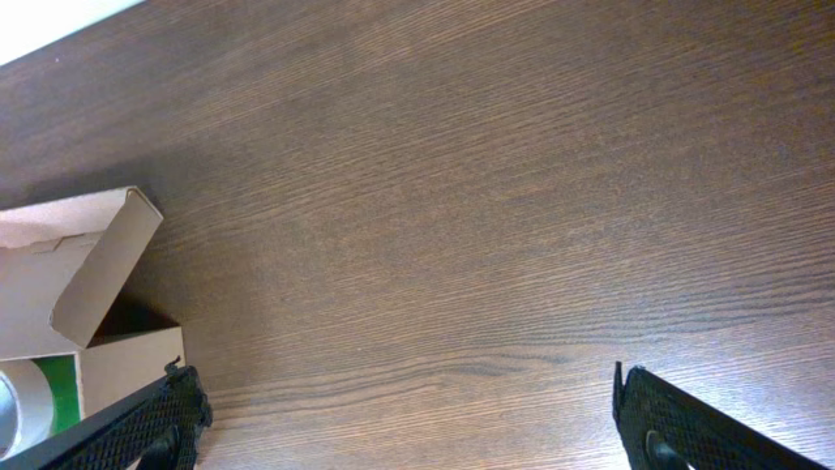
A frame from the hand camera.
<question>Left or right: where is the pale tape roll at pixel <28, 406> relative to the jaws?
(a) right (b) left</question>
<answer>(b)</answer>
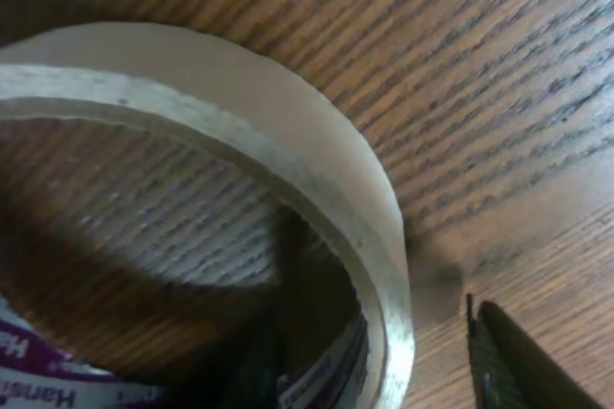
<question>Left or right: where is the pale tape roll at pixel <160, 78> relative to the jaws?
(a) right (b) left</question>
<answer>(b)</answer>
